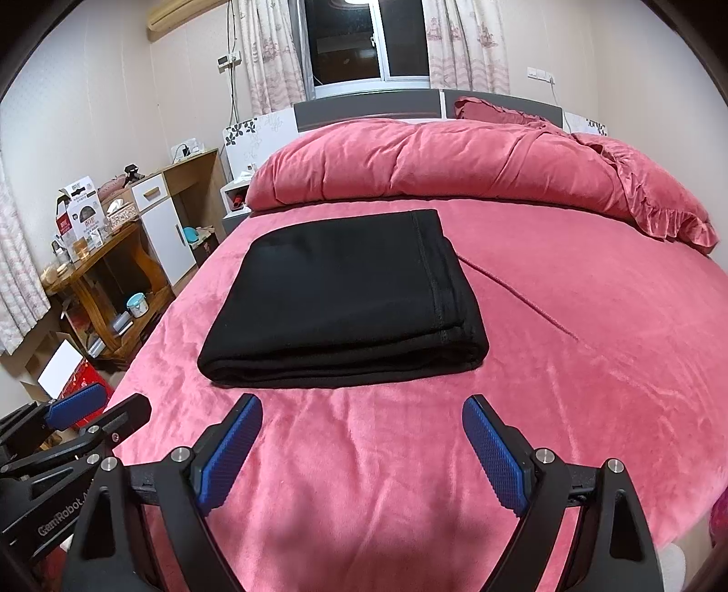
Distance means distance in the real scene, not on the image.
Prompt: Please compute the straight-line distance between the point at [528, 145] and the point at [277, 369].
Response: The distance separating the point at [528, 145] and the point at [277, 369] is roughly 770 millimetres.

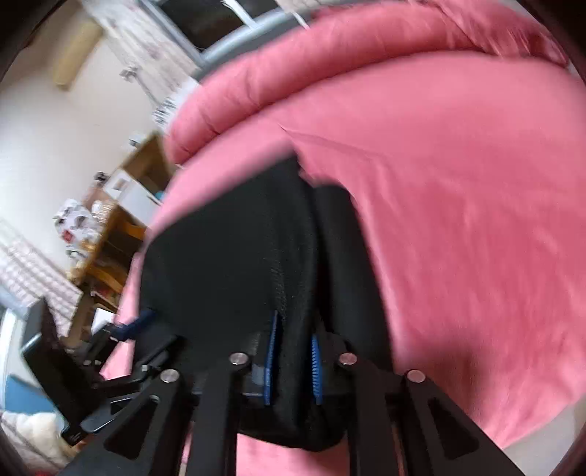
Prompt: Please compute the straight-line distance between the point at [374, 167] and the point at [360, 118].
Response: The distance separating the point at [374, 167] and the point at [360, 118] is roughly 122 millimetres.

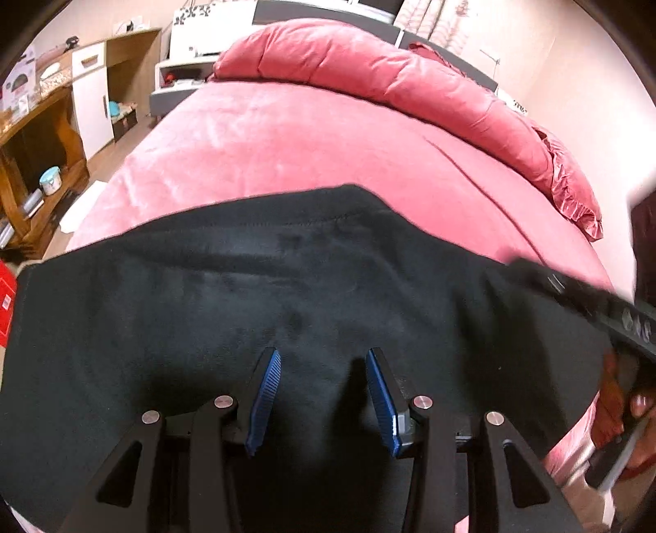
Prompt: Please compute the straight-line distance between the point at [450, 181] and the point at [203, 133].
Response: The distance separating the point at [450, 181] and the point at [203, 133] is roughly 352 millimetres.

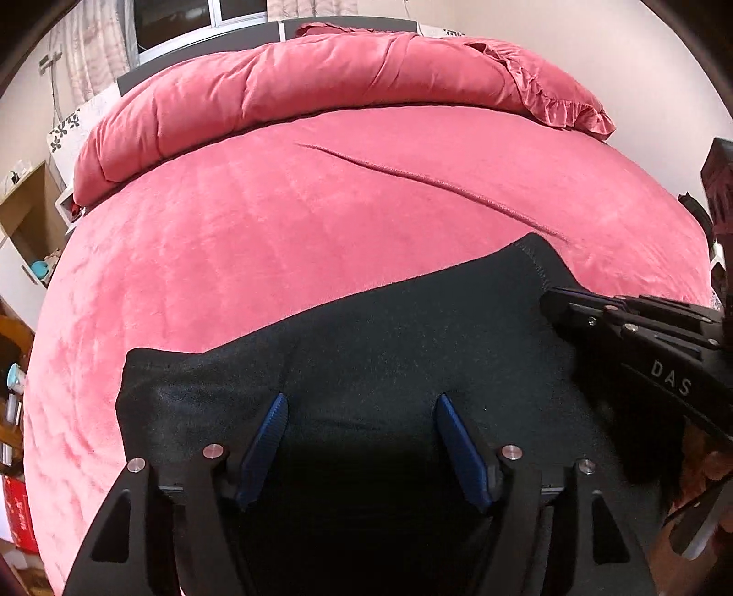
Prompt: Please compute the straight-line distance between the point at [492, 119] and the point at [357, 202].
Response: The distance separating the point at [492, 119] and the point at [357, 202] is roughly 509 millimetres.

